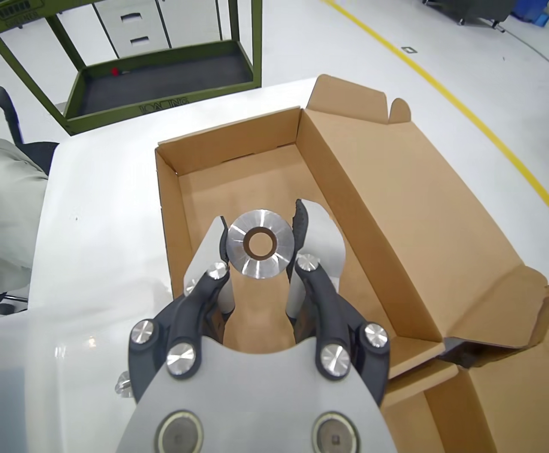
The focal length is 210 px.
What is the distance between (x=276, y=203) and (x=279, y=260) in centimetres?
19.5

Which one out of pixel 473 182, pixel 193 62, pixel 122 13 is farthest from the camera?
pixel 122 13

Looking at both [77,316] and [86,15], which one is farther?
[86,15]

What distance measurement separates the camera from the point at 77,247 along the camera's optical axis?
0.935ft

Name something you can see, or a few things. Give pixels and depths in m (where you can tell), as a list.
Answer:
- green metal cart (162, 82): 0.759 m
- round steel ring (259, 250)

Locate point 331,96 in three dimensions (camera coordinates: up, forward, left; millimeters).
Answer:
(183, 300, -93)

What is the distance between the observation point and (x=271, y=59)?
4.994ft

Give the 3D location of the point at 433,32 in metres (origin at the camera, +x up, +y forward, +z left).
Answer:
(1.849, 1.818, -1.647)

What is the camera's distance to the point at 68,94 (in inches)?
55.23

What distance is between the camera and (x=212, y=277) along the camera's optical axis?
8.4 centimetres

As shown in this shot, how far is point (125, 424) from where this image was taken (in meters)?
0.20

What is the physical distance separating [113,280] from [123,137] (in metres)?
0.27

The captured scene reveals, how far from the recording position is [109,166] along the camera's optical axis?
1.138 feet

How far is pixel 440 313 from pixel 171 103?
0.83m

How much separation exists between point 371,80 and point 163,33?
4.824ft

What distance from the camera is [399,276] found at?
0.20m

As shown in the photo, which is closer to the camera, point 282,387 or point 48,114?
point 282,387

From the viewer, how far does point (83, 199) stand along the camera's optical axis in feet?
1.05
